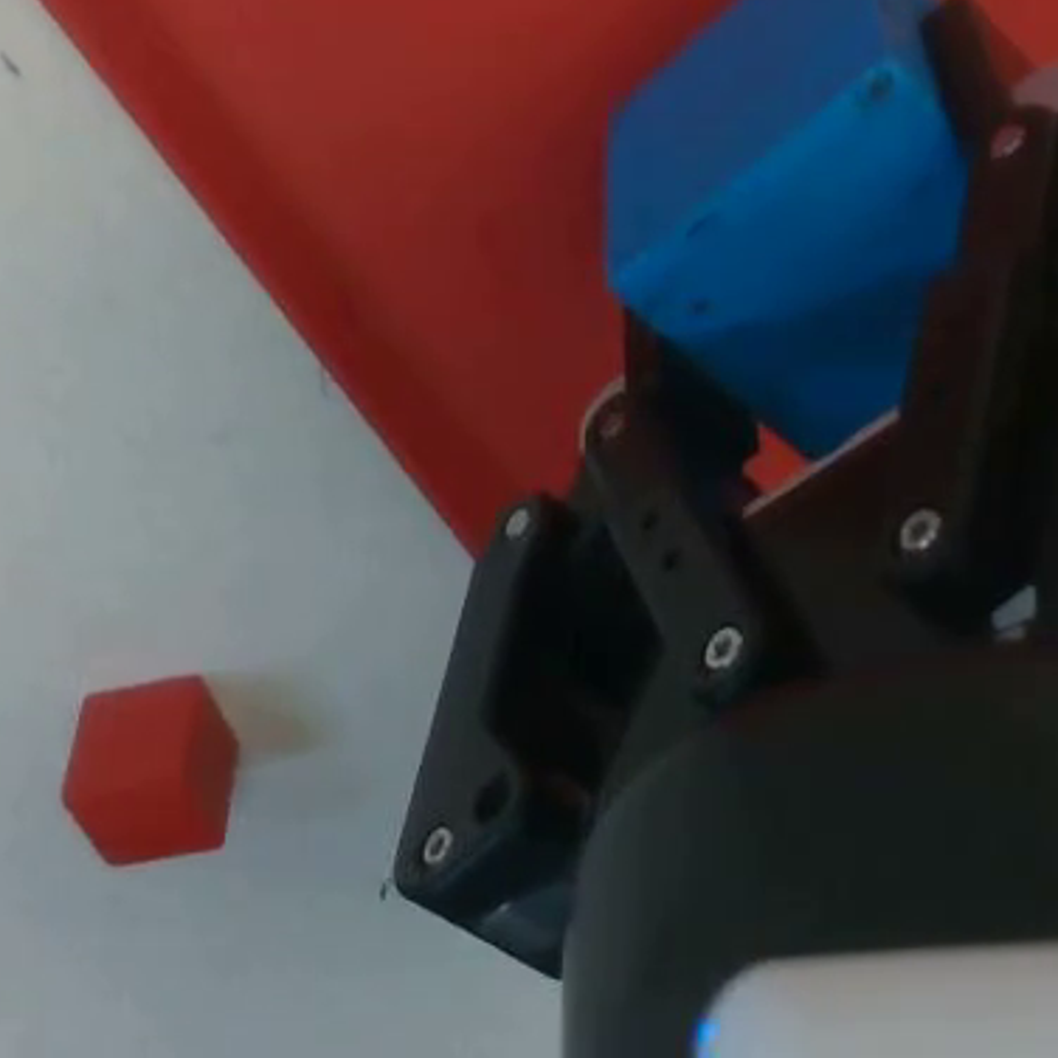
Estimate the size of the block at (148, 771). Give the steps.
Actual span: about 4.2 cm
Edges: (63, 786), (237, 756)
Apparent span = sqrt((237 - 63)^2 + (786 - 756)^2) = 177 px
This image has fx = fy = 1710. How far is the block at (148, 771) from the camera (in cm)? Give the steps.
Depth = focal length * actual span / apparent span = 1710 * 4.2 / 177 = 40.6 cm
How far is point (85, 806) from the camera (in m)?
0.39
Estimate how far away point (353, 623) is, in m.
0.40
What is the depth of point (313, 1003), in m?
0.49
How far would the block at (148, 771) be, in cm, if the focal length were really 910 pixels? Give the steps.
Depth = focal length * actual span / apparent span = 910 * 4.2 / 177 = 21.6 cm
